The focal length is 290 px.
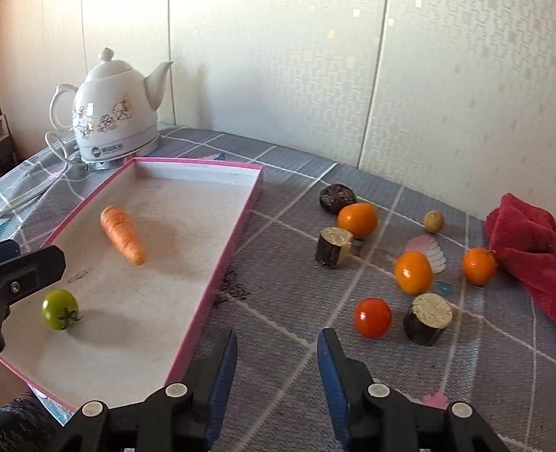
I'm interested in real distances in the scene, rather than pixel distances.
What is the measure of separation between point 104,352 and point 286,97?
0.405 metres

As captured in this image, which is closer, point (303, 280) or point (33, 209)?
point (303, 280)

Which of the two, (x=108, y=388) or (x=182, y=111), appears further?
(x=182, y=111)

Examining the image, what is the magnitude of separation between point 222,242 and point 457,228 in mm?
285

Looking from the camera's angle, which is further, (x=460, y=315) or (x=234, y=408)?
(x=460, y=315)

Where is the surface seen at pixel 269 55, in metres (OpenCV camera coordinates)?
(-0.013, -0.263, 0.383)

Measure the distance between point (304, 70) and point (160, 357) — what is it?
0.396 m

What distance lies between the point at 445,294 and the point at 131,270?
291mm

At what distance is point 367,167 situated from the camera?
0.410 meters

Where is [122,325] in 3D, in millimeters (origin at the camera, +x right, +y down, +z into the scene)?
(-120, 74, 186)

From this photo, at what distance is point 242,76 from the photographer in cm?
42.5

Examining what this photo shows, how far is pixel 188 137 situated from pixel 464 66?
44.3 cm

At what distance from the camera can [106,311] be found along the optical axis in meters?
0.195

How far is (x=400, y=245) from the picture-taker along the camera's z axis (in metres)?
0.280

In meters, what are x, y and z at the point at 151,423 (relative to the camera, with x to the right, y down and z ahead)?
(-0.033, 0.049, 0.055)

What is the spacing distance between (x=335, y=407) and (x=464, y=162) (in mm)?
372

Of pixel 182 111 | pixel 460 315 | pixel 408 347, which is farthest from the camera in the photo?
pixel 182 111

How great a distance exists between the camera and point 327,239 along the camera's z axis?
0.240 meters

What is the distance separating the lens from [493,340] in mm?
185

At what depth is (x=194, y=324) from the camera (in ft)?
0.551

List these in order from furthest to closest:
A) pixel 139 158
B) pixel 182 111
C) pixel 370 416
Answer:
pixel 182 111, pixel 139 158, pixel 370 416

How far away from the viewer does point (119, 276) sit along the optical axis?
225 mm

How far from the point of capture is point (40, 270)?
0.092 m
